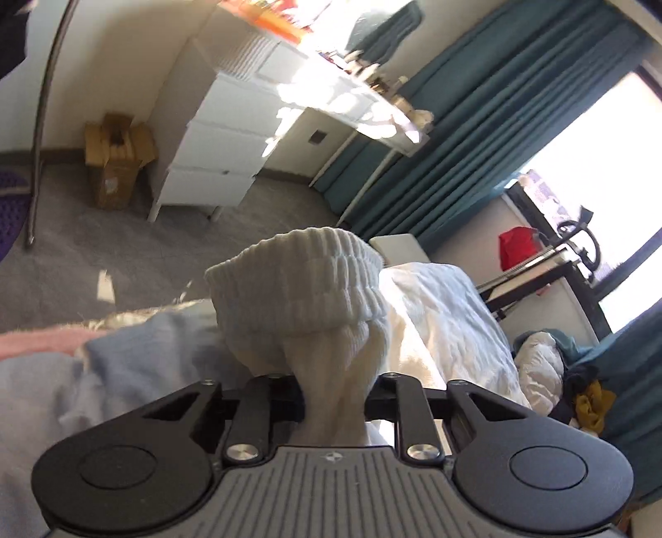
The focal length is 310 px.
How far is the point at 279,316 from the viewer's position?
10.8 cm

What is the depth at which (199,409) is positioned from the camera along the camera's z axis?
75 mm

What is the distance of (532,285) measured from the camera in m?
0.792

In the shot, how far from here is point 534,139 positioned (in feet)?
3.870

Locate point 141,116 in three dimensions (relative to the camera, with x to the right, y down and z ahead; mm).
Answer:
(-764, -680, 902)

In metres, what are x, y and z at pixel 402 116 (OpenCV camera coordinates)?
(0.300, -0.764, 1.197)

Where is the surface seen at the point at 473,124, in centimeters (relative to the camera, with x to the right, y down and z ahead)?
(74.2, -88.0, 137.1)

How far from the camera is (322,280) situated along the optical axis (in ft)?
0.349

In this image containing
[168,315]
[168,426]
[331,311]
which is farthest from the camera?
[168,315]

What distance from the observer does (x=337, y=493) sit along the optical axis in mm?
49

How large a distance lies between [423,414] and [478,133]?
1.713 metres

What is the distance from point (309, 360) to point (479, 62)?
1.899 metres

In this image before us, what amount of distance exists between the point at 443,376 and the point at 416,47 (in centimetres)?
168.4

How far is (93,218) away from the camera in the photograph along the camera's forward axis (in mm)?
834

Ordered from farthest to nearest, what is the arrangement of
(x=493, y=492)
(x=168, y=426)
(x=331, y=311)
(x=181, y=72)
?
(x=181, y=72), (x=331, y=311), (x=168, y=426), (x=493, y=492)

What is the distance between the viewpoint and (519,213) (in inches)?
54.50

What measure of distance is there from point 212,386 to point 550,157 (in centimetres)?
190.5

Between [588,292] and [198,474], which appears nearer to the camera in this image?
[198,474]

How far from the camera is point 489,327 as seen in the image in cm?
57.0

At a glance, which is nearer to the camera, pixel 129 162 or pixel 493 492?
pixel 493 492

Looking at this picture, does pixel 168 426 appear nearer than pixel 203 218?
Yes

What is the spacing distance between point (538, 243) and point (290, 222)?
1.246 meters

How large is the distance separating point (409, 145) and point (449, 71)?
58.8 cm
